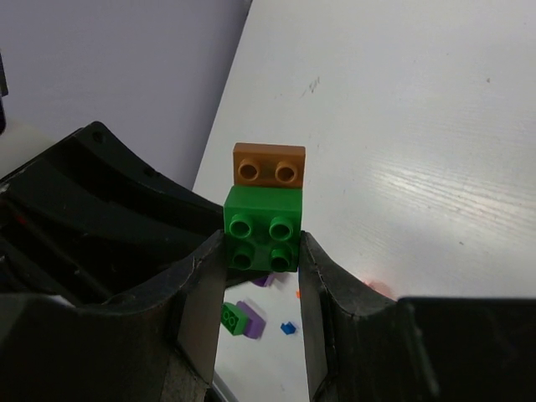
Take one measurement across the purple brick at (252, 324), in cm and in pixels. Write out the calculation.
Actual size ≈ 5.1 cm
Endpoints: (249, 307), (256, 338)
Size in pixels = √((256 - 249)² + (338 - 307)²) = 32 px
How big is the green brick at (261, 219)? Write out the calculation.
Actual size ≈ 3.6 cm
Endpoints: (259, 270), (263, 188)
Size in pixels = √((263 - 259)² + (270 - 188)²) = 82 px
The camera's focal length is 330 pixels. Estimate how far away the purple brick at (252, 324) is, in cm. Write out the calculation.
Distance = focal length × actual size / size in pixels = 330 × 5.1 / 32 = 52.6 cm
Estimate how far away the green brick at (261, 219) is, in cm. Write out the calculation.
Distance = focal length × actual size / size in pixels = 330 × 3.6 / 82 = 14.5 cm
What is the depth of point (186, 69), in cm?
68.3
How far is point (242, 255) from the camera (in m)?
0.138
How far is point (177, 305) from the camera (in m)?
0.073
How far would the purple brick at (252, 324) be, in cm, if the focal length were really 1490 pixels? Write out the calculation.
Distance = focal length × actual size / size in pixels = 1490 × 5.1 / 32 = 237.5 cm
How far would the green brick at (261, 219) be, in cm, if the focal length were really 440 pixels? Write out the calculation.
Distance = focal length × actual size / size in pixels = 440 × 3.6 / 82 = 19.3 cm
